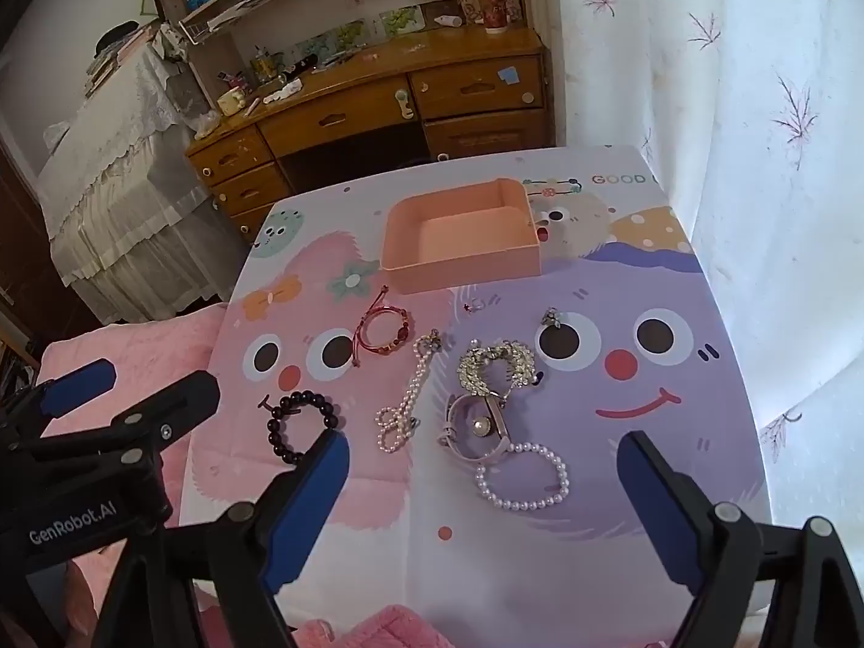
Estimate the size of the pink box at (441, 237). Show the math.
Actual size ≈ 18.7 cm
Endpoints: (382, 246), (534, 224)
Size in the image = √((534 - 382)² + (246 - 224)²) = 154 px
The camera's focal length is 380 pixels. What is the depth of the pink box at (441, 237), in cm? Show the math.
Distance from the camera = focal length · actual size / size in the image = 380 · 18.7 / 154 = 46.1 cm
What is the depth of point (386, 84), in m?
0.798
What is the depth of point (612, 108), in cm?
53.6
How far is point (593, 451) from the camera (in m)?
0.309
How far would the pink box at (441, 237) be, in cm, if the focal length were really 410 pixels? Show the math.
Distance from the camera = focal length · actual size / size in the image = 410 · 18.7 / 154 = 49.8 cm
